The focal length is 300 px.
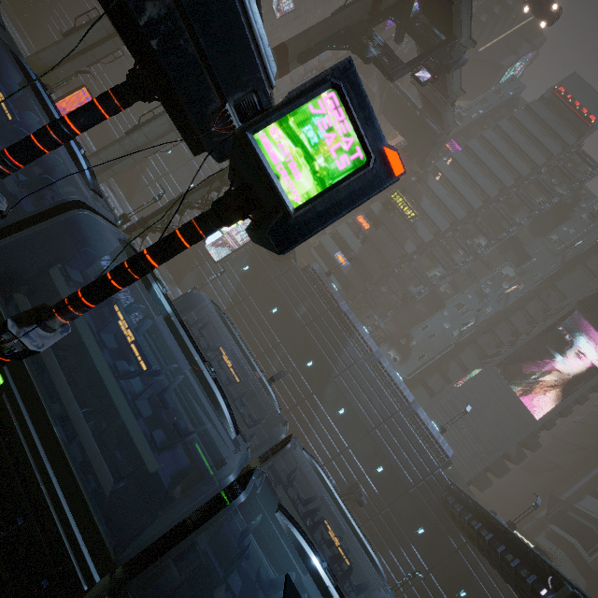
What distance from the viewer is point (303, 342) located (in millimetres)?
30828

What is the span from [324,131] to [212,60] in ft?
8.78

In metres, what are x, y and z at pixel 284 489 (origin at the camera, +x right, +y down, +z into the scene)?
(-0.61, 8.03, 12.62)

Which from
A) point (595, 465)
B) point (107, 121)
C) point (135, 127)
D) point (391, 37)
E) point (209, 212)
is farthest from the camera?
point (595, 465)

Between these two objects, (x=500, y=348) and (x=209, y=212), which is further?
(x=500, y=348)

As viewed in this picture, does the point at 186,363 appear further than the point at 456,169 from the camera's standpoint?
No

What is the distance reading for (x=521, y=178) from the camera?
1784 inches

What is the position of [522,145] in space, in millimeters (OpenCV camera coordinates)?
(33539, -23036, 44812)

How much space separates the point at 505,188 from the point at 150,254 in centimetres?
5389

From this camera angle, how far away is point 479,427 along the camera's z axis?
38.5 meters

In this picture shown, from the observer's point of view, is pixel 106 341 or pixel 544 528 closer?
pixel 106 341

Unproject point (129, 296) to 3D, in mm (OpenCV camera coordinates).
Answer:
(-10130, -140, 17859)

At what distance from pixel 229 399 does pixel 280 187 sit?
39.8 feet

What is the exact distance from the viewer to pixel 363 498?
24.3 m

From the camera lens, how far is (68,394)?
6.85m

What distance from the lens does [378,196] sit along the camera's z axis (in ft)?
155

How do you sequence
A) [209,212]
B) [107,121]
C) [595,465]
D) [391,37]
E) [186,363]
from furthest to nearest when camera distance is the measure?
[595,465], [391,37], [107,121], [186,363], [209,212]

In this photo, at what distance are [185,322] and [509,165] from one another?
5174cm

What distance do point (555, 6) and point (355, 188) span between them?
47.4 m

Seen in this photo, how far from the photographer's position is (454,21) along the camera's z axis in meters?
23.0

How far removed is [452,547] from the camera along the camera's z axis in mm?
26438

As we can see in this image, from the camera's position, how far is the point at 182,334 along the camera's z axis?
26.0 ft

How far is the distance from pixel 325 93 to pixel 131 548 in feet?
28.1
